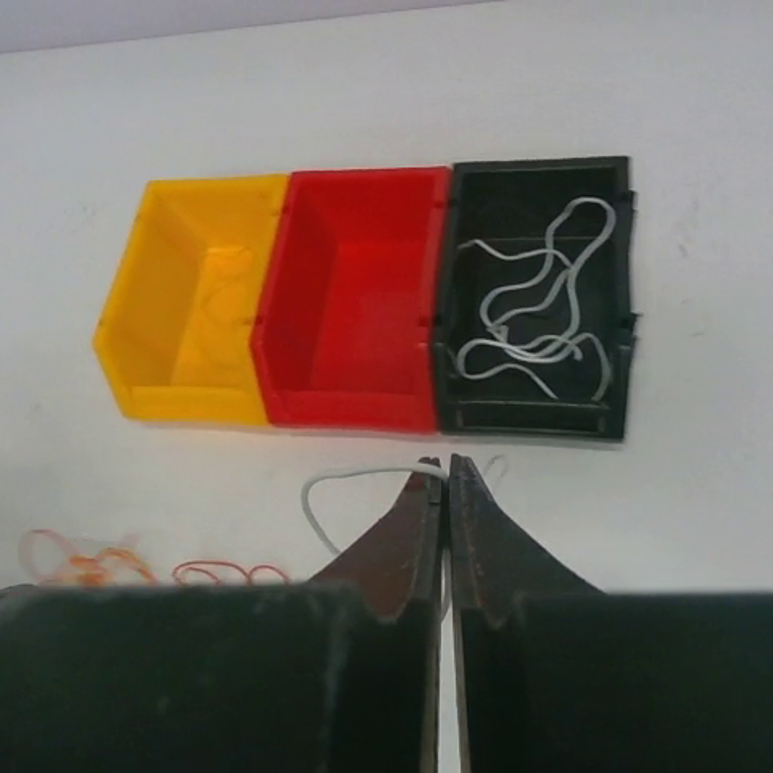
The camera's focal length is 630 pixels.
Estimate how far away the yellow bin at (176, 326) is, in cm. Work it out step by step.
Actual size ≈ 18.2 cm
Edge pixels: (177, 420), (197, 181)
Size in pixels = √((197 - 177)² + (420 - 181)²) = 240 px
Depth = focal length × actual size / size in pixels = 630 × 18.2 / 240 = 47.8 cm
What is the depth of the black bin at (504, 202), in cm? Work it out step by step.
Actual size ≈ 18.2 cm
Edge pixels: (529, 434), (540, 162)
Size in pixels = √((540 - 529)² + (434 - 162)²) = 272 px
Depth = focal length × actual size / size in pixels = 630 × 18.2 / 272 = 42.2 cm
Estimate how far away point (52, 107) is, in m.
0.67
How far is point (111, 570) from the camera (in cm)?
45.0
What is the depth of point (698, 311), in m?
0.45
